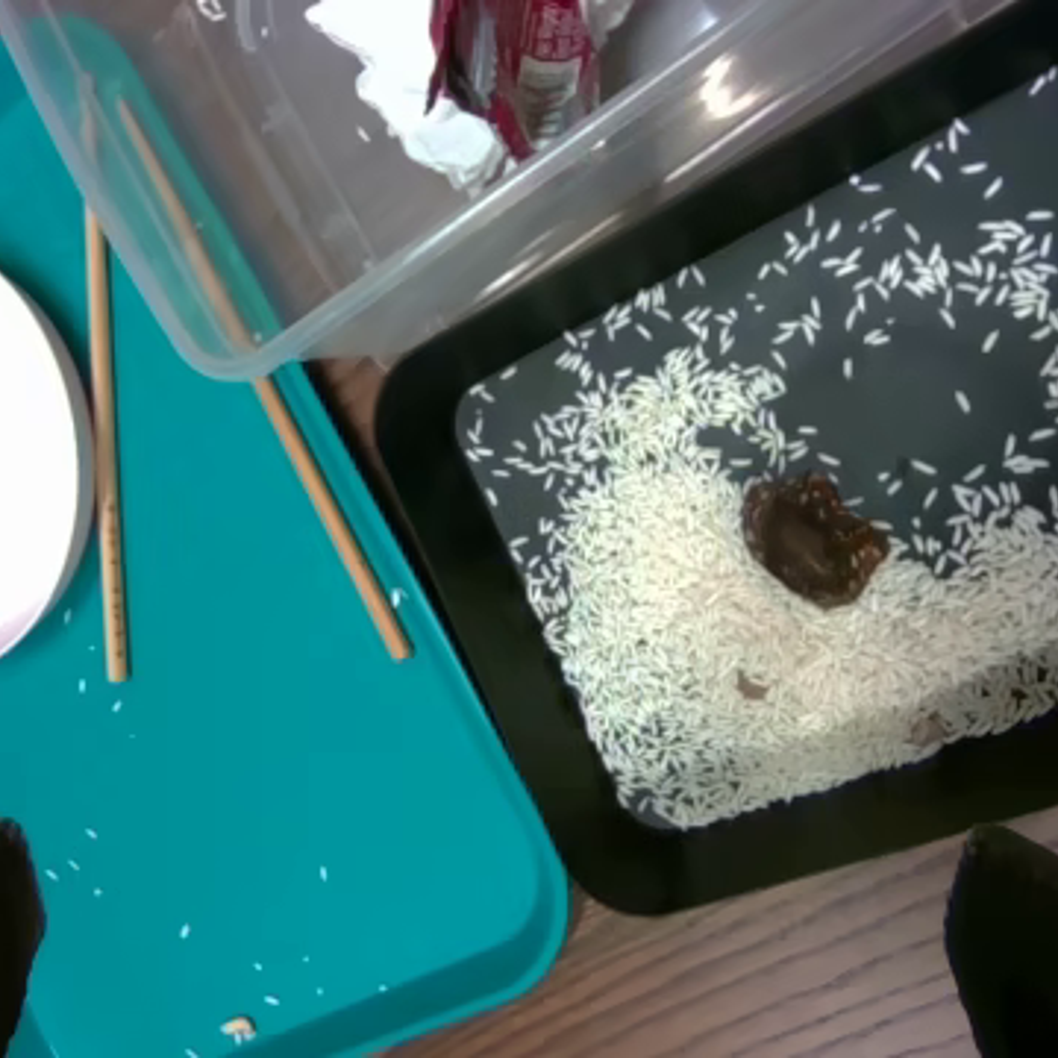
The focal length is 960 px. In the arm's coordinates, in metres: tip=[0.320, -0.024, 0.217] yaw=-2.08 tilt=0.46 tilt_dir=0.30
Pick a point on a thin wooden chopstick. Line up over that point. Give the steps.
Thin wooden chopstick: at (224, 310)
Going straight down, the gripper lands at: (731, 561)
Gap right in the picture ≈ -0.133 m
Gap up in the picture ≈ 0.075 m
Picture right, in the arm's axes = (cos(yaw), sin(yaw)) = (cos(-2.08), sin(-2.08)) = (-0.487, -0.873)
Picture up, in the arm's axes = (-sin(yaw), cos(yaw)) = (0.873, -0.487)
Move = gap right · picture right + gap up · picture up = -0.133 · (-0.487, -0.873) + 0.075 · (0.873, -0.487) = (0.130, 0.080) m
Goal = tip + move = (0.320, -0.024) + (0.130, 0.080) = (0.450, 0.056) m
Length of the move = √(0.130² + 0.080²) = 0.153 m
Already lined up (within 0.02 m)? 0.153 ≥ 0.02, so no
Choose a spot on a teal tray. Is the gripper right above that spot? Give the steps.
Teal tray: at (265, 797)
Going straight down, the gripper lands at: (731, 561)
Gap right in the picture ≈ -0.176 m
Gap up in the picture ≈ -0.105 m
Picture right, in the arm's axes = (cos(yaw), sin(yaw)) = (cos(-2.08), sin(-2.08)) = (-0.487, -0.873)
Picture up, in the arm's axes = (-sin(yaw), cos(yaw)) = (0.873, -0.487)
Move = gap right · picture right + gap up · picture up = -0.176 · (-0.487, -0.873) + (-0.105) · (0.873, -0.487) = (-0.006, 0.205) m
Goal = tip + move = (0.320, -0.024) + (-0.006, 0.205) = (0.314, 0.181) m
Length of the move = √((-0.006)² + 0.205²) = 0.205 m
Lined up (within 0.02 m)? 0.205 ≥ 0.02, so no
